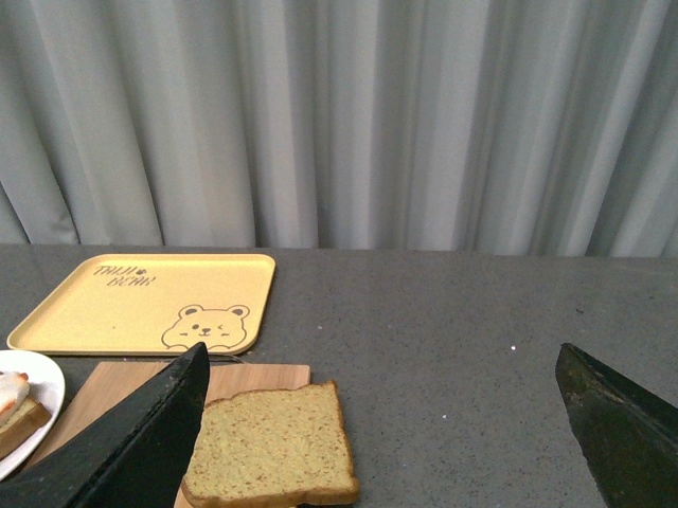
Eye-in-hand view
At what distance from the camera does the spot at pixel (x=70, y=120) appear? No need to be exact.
The camera is 61 centimetres from the spot at pixel (x=70, y=120).
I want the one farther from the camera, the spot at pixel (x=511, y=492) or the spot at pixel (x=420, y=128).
The spot at pixel (x=420, y=128) is further.
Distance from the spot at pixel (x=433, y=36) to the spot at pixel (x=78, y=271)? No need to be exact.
roughly 64 centimetres
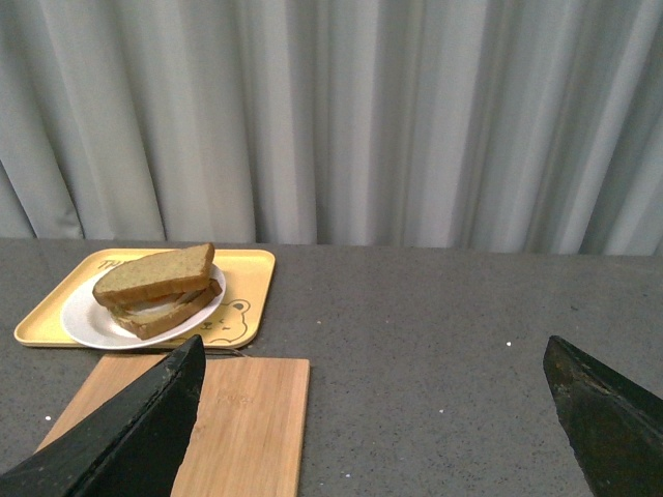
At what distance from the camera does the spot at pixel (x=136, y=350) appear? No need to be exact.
The camera is 50 centimetres from the spot at pixel (x=136, y=350).
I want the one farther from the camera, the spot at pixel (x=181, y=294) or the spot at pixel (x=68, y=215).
The spot at pixel (x=68, y=215) is further.
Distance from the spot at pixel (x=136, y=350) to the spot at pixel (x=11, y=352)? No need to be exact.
roughly 15 centimetres
